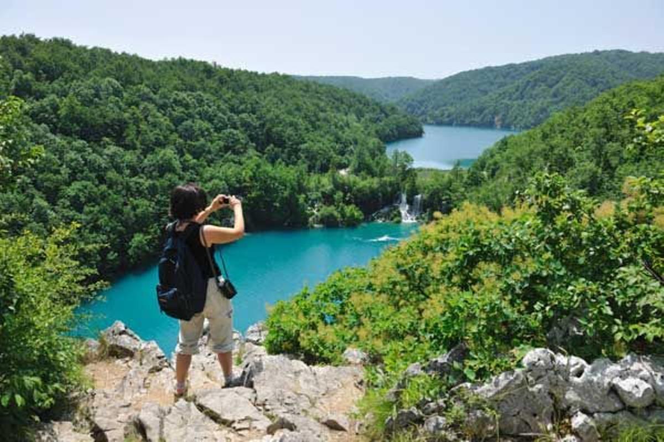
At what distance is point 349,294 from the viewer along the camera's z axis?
8930 mm

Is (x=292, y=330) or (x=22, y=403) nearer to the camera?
(x=22, y=403)

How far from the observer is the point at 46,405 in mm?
3918

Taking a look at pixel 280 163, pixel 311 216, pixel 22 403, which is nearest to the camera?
pixel 22 403

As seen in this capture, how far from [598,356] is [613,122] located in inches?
2087

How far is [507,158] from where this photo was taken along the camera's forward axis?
5978 cm

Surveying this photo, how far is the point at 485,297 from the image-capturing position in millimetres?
3625

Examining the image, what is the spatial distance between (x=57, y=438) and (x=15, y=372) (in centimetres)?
66

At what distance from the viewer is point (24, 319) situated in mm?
4047

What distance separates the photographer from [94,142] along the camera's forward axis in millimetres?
51250

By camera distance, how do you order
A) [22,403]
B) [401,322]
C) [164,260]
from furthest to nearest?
[401,322] > [164,260] > [22,403]

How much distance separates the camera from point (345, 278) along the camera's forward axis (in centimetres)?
959

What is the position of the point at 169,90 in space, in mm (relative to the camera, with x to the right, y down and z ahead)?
(-21994, -17648, 67438)

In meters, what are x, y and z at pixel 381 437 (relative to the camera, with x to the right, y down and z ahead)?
(0.36, 1.56, 3.59)

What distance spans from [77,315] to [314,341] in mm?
3056

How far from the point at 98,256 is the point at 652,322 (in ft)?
116

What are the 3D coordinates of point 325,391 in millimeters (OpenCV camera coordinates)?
(-69, 1698, 4953)

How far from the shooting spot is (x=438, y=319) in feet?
12.6

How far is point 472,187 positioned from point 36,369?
55996 millimetres

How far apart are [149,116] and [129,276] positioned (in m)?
28.0

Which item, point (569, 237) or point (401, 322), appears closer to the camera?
point (569, 237)

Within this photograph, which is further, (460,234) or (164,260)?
(460,234)

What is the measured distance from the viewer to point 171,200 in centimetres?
403
